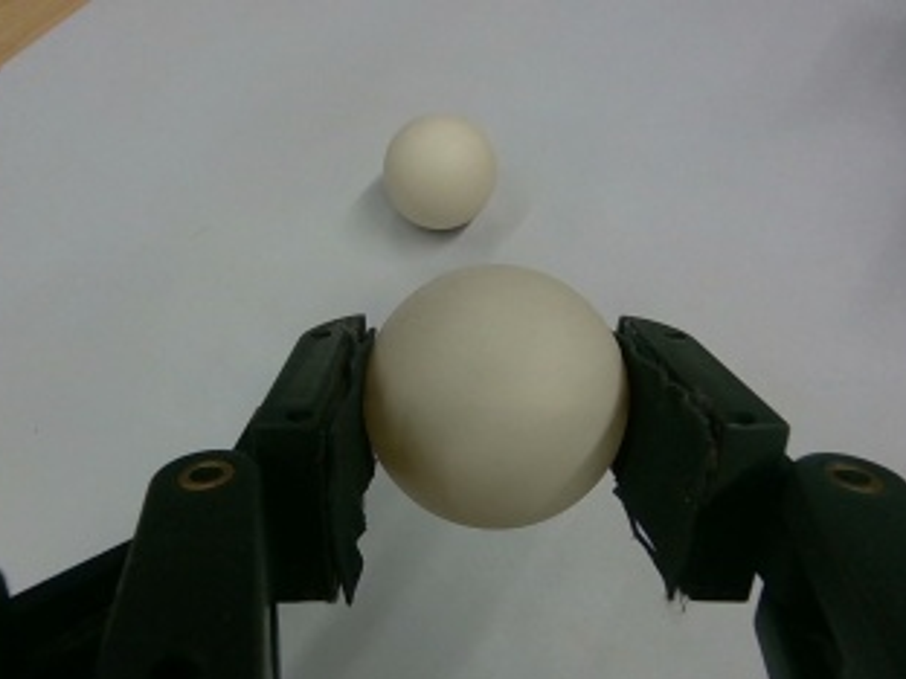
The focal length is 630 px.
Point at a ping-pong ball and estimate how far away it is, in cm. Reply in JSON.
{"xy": [495, 375], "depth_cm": 7.3}
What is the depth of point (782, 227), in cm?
23.4
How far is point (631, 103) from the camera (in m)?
0.263
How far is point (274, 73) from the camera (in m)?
0.278
